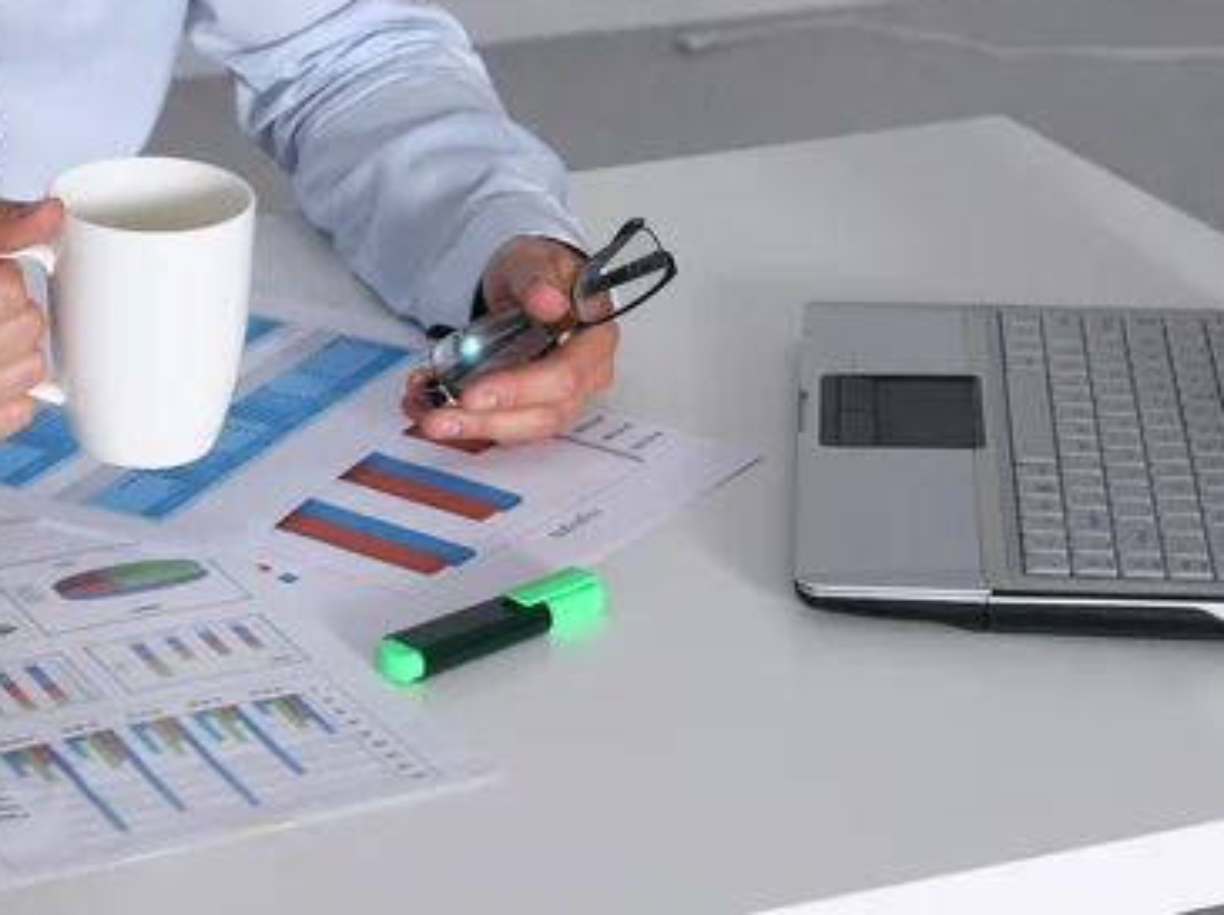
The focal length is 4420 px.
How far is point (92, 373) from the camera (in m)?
1.715
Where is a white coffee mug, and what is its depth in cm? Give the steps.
Location: (149, 306)
Edges: (139, 467), (155, 159)
Apparent size = √((155 − 139)² + (467 − 159)²) = 308 px
Actual size ≈ 12.0 cm
Depth = focal length × actual size / apparent size = 4420 × 12.0 / 308 = 172.2 cm
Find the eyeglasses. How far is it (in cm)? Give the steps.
Location: (588, 310)
Edges: (424, 387), (669, 253)
Apparent size = √((669 − 424)² + (387 − 253)²) = 279 px
Actual size ≈ 12.2 cm
Depth = focal length × actual size / apparent size = 4420 × 12.2 / 279 = 193.3 cm
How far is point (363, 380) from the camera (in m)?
1.939
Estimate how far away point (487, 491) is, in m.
1.828
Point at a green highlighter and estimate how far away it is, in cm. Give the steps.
Location: (491, 625)
Edges: (373, 665), (601, 584)
Apparent size = √((601 − 373)² + (665 − 584)²) = 242 px
Actual size ≈ 9.2 cm
Depth = focal length × actual size / apparent size = 4420 × 9.2 / 242 = 168.0 cm
